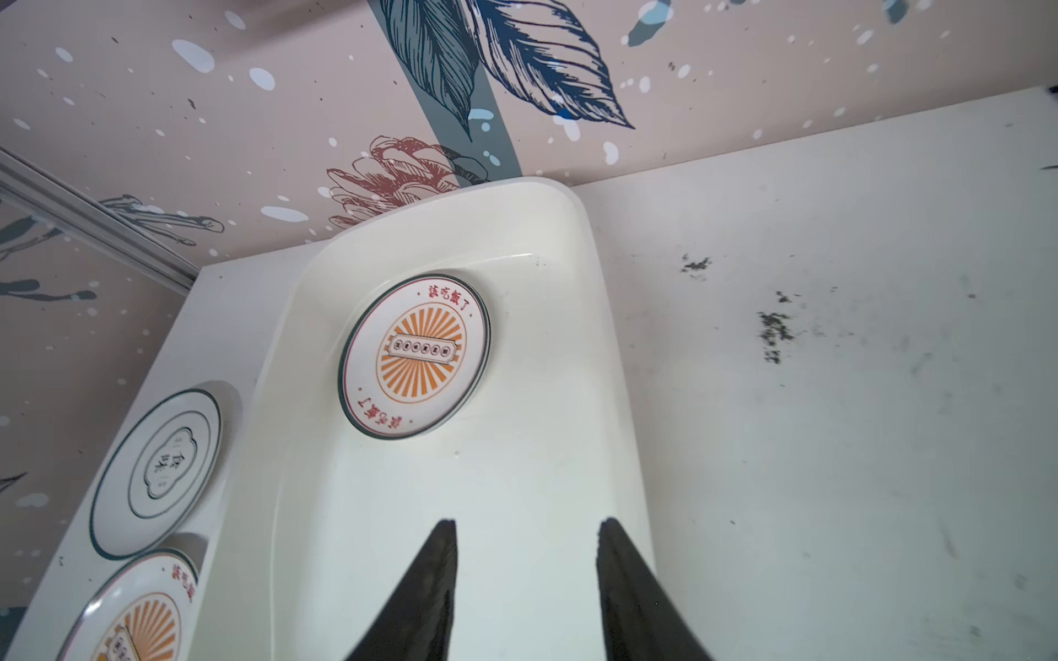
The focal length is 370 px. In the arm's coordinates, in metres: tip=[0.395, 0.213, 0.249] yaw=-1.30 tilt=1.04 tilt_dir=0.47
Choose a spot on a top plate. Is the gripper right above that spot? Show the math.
Top plate: pixel (416, 347)
Spot straight below the gripper: (619, 552)
Error right in the image ≈ -0.192 m
Error up in the image ≈ 0.186 m
Image right, in the arm's axes = (cos(yaw), sin(yaw)) = (cos(-1.30), sin(-1.30)) = (0.267, -0.964)
Image up, in the arm's axes = (-sin(yaw), cos(yaw)) = (0.964, 0.267)
Move = error right * image right + error up * image up = -0.192 * (0.267, -0.964) + 0.186 * (0.964, 0.267) = (0.128, 0.235) m
Target = tip + move = (0.395, 0.213) + (0.128, 0.235) = (0.523, 0.448) m
Length of the move = sqrt(0.128^2 + 0.235^2) = 0.268 m
Lined up (within 0.02 m)? 0.268 >= 0.02, so no
